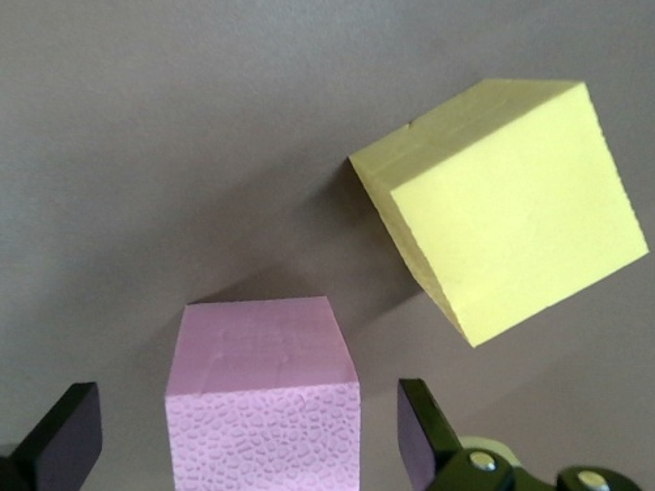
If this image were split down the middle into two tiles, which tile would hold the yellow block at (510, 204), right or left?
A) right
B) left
A) right
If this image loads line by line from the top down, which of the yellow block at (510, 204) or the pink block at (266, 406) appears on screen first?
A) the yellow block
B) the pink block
A) the yellow block
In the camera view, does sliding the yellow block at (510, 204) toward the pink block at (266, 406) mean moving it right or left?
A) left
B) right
A) left
